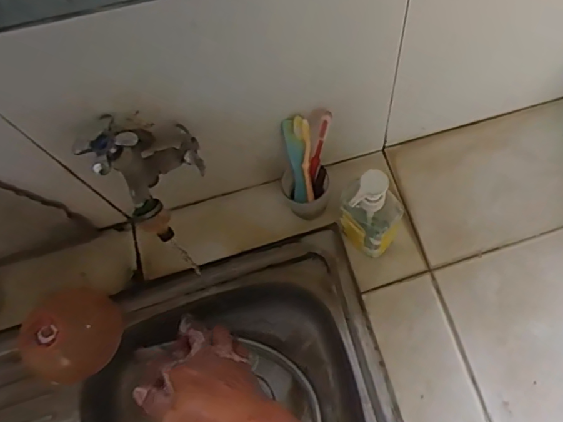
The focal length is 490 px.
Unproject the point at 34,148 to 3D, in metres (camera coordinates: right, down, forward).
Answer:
(-0.242, -0.064, 0.533)

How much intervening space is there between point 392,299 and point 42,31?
510 mm

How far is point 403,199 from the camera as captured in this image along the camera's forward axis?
0.719m

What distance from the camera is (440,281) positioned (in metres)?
0.673

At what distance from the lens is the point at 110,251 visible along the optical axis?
2.369 ft

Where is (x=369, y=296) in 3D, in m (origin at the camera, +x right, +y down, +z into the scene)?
(0.127, 0.120, 0.682)

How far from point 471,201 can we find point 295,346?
35.2 cm

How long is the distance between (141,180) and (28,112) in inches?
4.57

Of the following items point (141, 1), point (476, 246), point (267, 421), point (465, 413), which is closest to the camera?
point (141, 1)

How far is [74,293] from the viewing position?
0.708 meters

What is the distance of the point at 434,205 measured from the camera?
0.712m

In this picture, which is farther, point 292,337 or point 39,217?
point 292,337

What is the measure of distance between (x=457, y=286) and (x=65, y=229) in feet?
1.736

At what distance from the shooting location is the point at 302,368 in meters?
0.767

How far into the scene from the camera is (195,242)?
728mm

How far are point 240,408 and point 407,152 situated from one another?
44.2 cm

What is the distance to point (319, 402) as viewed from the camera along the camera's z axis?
2.433ft

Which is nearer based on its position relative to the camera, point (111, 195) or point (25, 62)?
point (25, 62)

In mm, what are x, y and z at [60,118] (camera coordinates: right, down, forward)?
(-213, -93, 519)

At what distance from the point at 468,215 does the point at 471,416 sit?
27.4 cm

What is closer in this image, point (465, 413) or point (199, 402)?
point (199, 402)

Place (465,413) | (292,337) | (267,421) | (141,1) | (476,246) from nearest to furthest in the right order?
1. (141,1)
2. (267,421)
3. (465,413)
4. (476,246)
5. (292,337)

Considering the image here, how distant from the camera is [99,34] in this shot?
1.387ft
